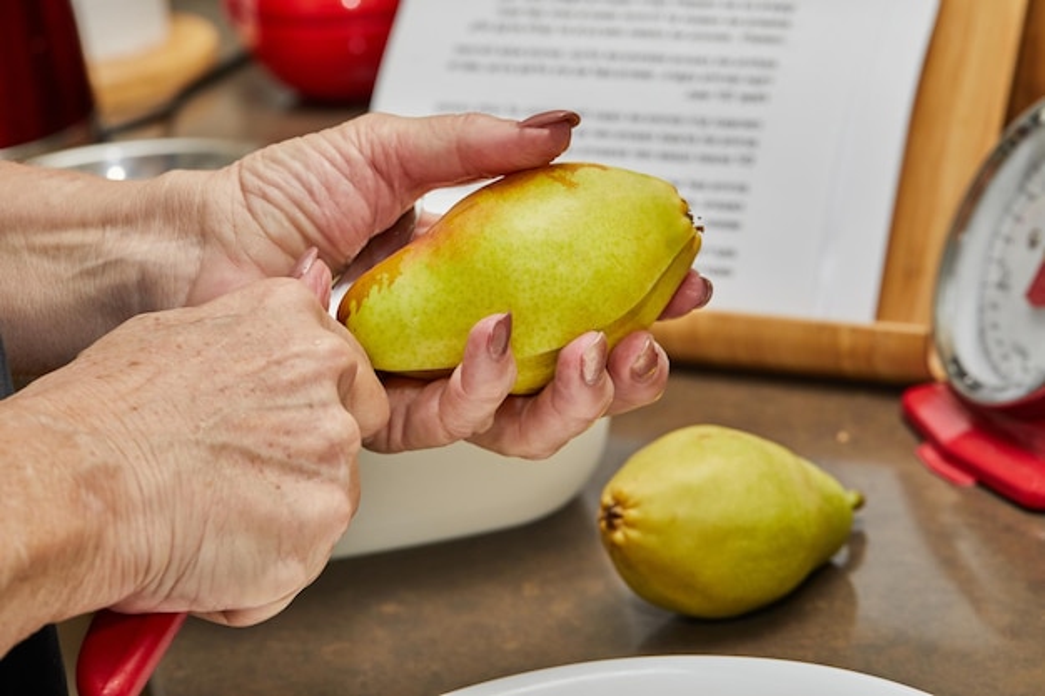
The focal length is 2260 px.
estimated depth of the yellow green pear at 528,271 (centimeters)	70.8
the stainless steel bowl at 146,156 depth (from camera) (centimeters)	109.3
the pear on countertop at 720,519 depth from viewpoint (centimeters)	77.5
